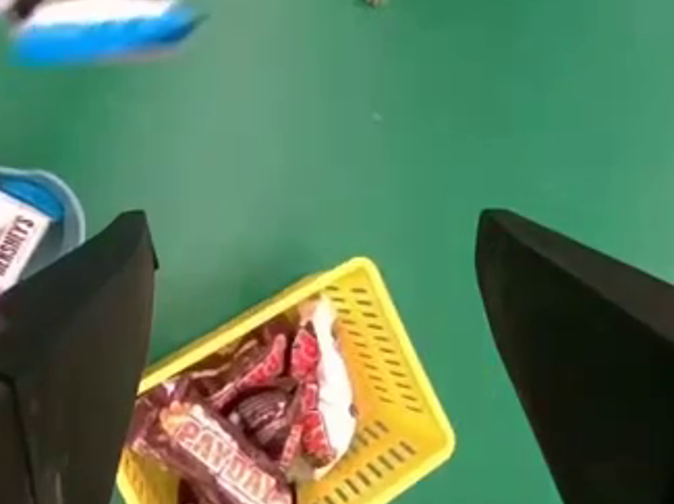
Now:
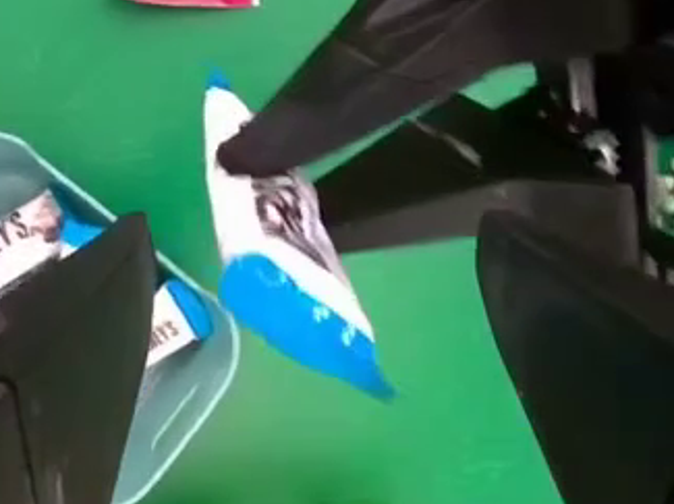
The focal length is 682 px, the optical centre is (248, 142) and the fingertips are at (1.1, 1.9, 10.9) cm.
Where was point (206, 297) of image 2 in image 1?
[37, 176]
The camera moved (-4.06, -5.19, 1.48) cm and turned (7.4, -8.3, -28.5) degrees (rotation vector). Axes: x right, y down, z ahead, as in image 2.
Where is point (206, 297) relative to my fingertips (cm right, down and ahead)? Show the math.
Match in image 1: (37, 176)
Lens distortion: small
Corrected for the turn = (37, 176) rotated by (-7.4, 8.3, 28.5) degrees = (125, 180)
Parallax in y = 180 - 297 = -117 px
Pixels from centre = 180 - 142 = 38 px
Depth = (focal length * move down - pixels from centre * move ahead) / parallax = (682 * (-5.19) - 38 * 1.48) / (-117) = (-3539.58 - 56.24) / (-117) = -3595.82 / (-117) = 30.7 cm
Right of the camera = (x - centre x) * depth / focal length = (206 - 248) * 30.7 / 682 = -1.9 cm
Down from the camera = (y - centre y) * depth / focal length = (297 - 142) * 30.7 / 682 = 7.0 cm
From the fingertips = (right, down, depth) - fingertips = (-1.9, 7.0, 30.7) - (1.1, 1.9, 10.9) = (-3.0, 5.1, 19.8) cm
Would the fingertips close on that exact spot? no
